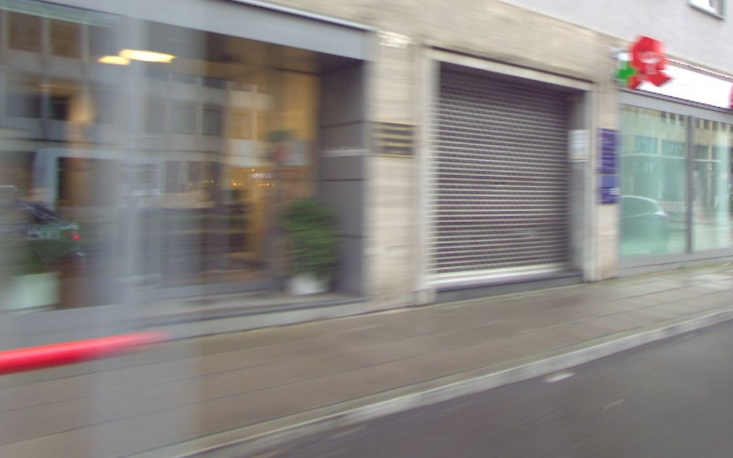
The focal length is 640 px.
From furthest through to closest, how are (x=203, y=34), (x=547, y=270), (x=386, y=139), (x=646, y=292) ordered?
(x=547, y=270), (x=646, y=292), (x=386, y=139), (x=203, y=34)

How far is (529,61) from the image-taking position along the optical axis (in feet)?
26.4

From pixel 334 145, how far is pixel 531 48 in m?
2.98

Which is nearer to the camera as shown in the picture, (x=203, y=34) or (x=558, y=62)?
(x=203, y=34)

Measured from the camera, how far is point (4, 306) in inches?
217

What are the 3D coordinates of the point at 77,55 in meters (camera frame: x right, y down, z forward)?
(-4.07, -2.37, 9.37)

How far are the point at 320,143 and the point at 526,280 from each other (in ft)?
10.3

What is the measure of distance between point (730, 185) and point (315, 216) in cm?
912

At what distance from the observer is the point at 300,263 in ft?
22.9

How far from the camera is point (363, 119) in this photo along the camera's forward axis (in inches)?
271

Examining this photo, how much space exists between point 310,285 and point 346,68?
7.66 ft

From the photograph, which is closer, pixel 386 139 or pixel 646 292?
pixel 386 139

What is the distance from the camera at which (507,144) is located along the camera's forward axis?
843 centimetres

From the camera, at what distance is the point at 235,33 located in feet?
19.1

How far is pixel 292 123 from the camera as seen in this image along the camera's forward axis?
8289mm

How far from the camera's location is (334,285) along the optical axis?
7338 mm

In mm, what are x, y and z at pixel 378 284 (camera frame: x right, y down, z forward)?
(136, 561, 6877)

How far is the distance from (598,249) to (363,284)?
4.04 m

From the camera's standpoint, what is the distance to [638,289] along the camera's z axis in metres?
8.18

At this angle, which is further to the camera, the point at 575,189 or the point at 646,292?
the point at 575,189

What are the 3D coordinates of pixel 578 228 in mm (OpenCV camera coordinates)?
(3100, -2, 9116)

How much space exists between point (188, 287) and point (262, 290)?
0.76 metres

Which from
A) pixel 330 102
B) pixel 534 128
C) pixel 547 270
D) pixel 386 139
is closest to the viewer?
pixel 386 139
